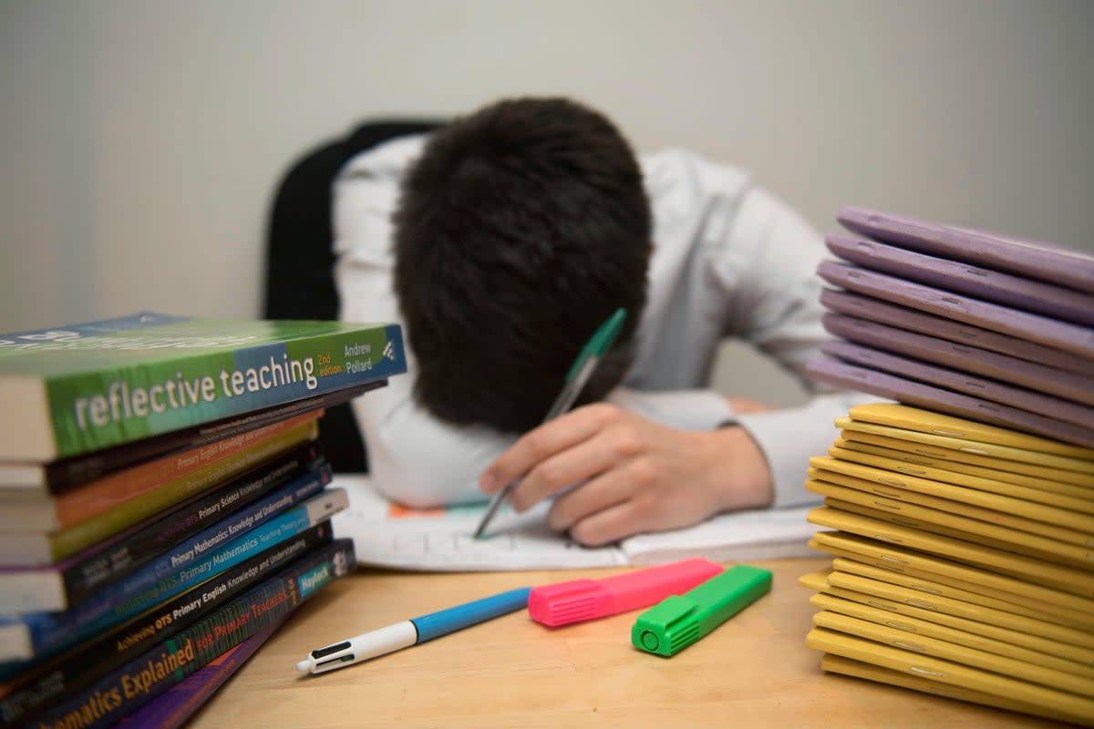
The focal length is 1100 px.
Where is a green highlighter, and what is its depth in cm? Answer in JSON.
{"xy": [698, 610], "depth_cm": 52.0}
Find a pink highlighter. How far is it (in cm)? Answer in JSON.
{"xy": [616, 592], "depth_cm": 54.0}
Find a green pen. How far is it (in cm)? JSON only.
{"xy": [570, 389], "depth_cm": 64.9}
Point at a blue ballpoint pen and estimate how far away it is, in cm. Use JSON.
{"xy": [412, 631], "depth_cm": 50.9}
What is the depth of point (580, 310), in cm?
63.6
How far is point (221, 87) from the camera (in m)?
0.936
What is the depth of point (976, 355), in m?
0.463
